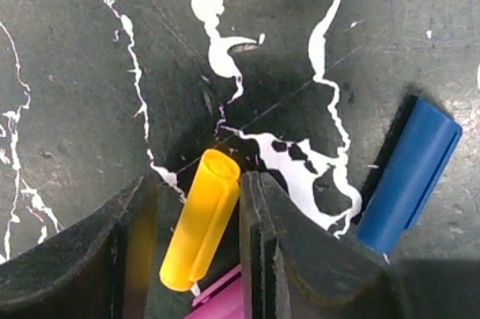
The blue cap at (423, 151) is the target. Which way does the yellow cap at (212, 198) have to move in the image to reach it, right or left?
right

if the fingers only open to 3cm, is the blue cap at (423, 151) too wide for them? Return a boolean.
false

Is the yellow cap at (212, 198) narrow enough to grasp if the fingers open to 3cm? Return a boolean.
true

